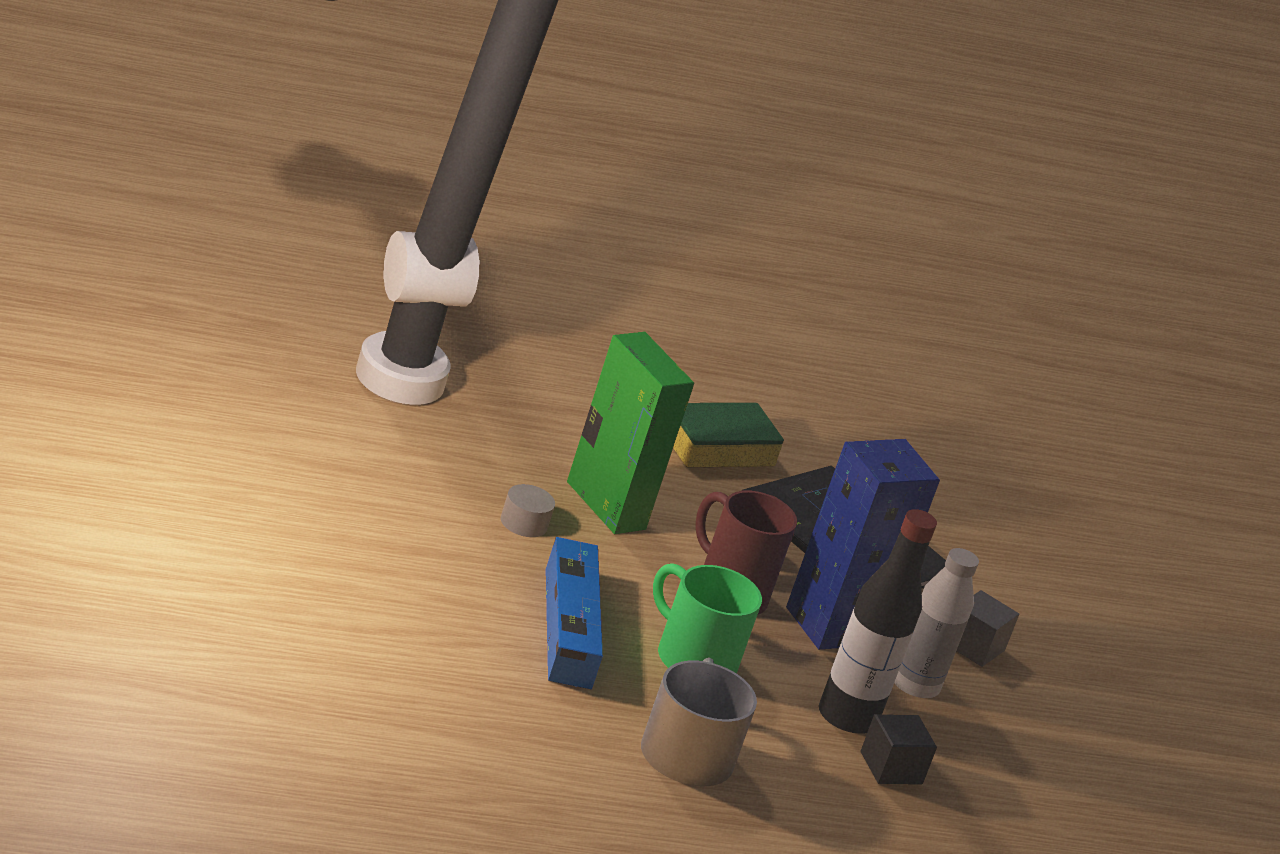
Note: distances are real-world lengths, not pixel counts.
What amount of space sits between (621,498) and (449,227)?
319 millimetres

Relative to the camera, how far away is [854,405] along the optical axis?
13.910 ft

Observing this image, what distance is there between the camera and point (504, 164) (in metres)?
4.483

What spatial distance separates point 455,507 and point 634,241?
0.649 meters

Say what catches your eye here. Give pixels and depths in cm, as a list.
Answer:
- mug (698, 723): 354.5 cm
- box (573, 613): 368.8 cm

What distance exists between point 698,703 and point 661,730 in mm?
79

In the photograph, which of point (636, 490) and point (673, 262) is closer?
point (636, 490)

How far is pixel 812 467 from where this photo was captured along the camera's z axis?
4.108 m

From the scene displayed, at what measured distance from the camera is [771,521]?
3.853 meters

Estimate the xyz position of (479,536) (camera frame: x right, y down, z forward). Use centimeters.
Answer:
(-15.7, 10.7, 382.9)

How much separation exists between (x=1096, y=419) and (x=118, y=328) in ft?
3.646

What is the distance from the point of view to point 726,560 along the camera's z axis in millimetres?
3810

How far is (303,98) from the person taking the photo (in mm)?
4485

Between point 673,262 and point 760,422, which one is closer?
point 760,422

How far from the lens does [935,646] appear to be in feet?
12.367

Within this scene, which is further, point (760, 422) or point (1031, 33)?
point (1031, 33)

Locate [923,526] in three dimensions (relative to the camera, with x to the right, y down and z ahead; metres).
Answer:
(0.262, 0.092, 3.617)

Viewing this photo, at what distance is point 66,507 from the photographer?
12.075 feet
